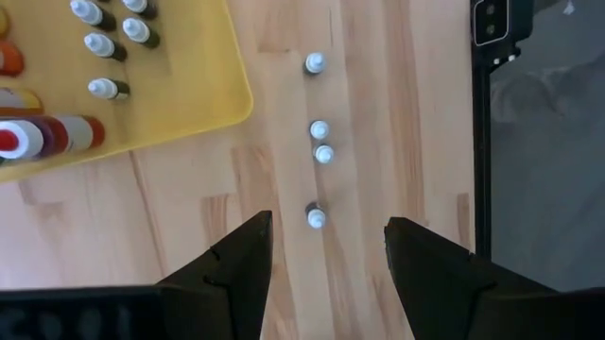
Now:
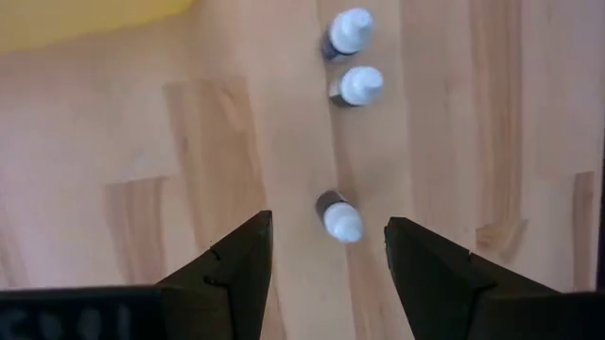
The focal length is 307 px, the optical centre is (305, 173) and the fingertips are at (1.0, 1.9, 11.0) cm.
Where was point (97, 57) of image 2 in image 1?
[199, 138]
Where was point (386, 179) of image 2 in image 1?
[343, 197]
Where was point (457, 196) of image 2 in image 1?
[385, 206]
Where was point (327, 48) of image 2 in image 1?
[311, 134]
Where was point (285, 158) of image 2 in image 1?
[289, 185]
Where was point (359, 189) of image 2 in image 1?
[329, 201]
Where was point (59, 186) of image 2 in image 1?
[179, 199]
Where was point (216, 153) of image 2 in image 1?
[254, 182]
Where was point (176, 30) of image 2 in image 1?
[237, 123]
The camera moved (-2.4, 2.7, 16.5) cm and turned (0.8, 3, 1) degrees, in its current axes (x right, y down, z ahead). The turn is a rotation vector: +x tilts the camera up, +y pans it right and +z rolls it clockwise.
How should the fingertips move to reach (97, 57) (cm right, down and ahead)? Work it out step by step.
Same point in image 1: (199, 138)
Lens distortion: small
Corrected for the turn = (199, 138) rotated by (-0.8, -3, -1) degrees = (180, 144)
Shift in y = 144 − 57 = 87 px
Pixels from centre = 144 − 173 = -29 px
Depth = (focal length × move down − pixels from centre × move ahead) ÷ shift = (307 × 2.7 − (-29) × 16.5) ÷ 87 = (828.9 − (-478.5)) ÷ 87 = 1307.4 ÷ 87 = 15.0 cm
Right of the camera = (x − centre x) × depth ÷ focal length = (97 − 305) × 15.0 ÷ 307 = -10.2 cm
Down from the camera = (y − centre y) × depth ÷ focal length = (57 − 173) × 15.0 ÷ 307 = -5.7 cm
Offset = (right, down, depth) − fingertips = (-10.2, -5.7, 15.0) − (1.0, 1.9, 11.0) = (-11.2, -7.6, 4.0) cm
Would closing now pinch that exact spot? no
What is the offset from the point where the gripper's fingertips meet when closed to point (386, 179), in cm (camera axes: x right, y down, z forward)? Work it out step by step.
Same point in image 1: (343, 197)
Lens distortion: small
Corrected for the turn = (343, 197) rotated by (-0.8, -3, -1) degrees = (327, 201)
Shift in x = 327 − 386 = -59 px
Pixels from centre = 327 − 305 = 22 px
Depth = (focal length × move right − pixels from centre × move ahead) ÷ shift = (307 × (-2.4) − 22 × 16.5) ÷ (-59) = (-736.8 − 363) ÷ (-59) = -1099.8 ÷ (-59) = 18.6 cm
Right of the camera = (x − centre x) × depth ÷ focal length = (386 − 305) × 18.6 ÷ 307 = 4.9 cm
Down from the camera = (y − centre y) × depth ÷ focal length = (179 − 173) × 18.6 ÷ 307 = 0.4 cm
Offset = (right, down, depth) − fingertips = (4.9, 0.4, 18.6) − (1.0, 1.9, 11.0) = (3.9, -1.5, 7.6) cm
Would closing now pinch that exact spot? no
